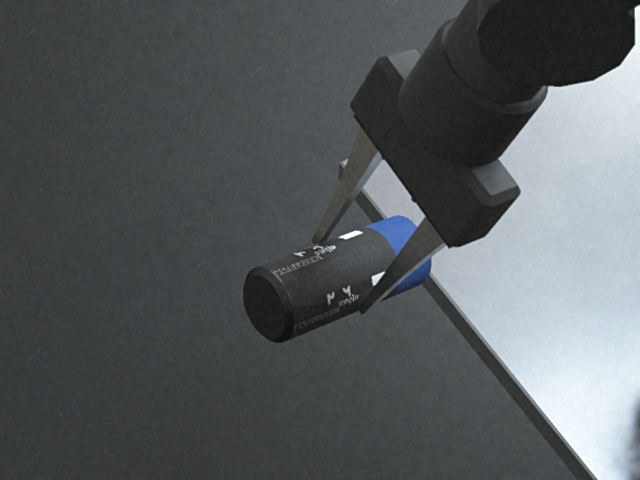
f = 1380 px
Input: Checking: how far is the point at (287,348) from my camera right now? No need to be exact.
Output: 193cm
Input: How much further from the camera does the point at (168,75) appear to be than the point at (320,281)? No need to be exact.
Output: 127cm
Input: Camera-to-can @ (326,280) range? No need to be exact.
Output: 91cm
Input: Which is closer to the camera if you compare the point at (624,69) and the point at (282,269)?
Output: the point at (282,269)
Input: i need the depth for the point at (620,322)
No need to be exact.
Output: 113cm
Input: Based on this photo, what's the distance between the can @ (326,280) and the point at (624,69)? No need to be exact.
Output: 49cm
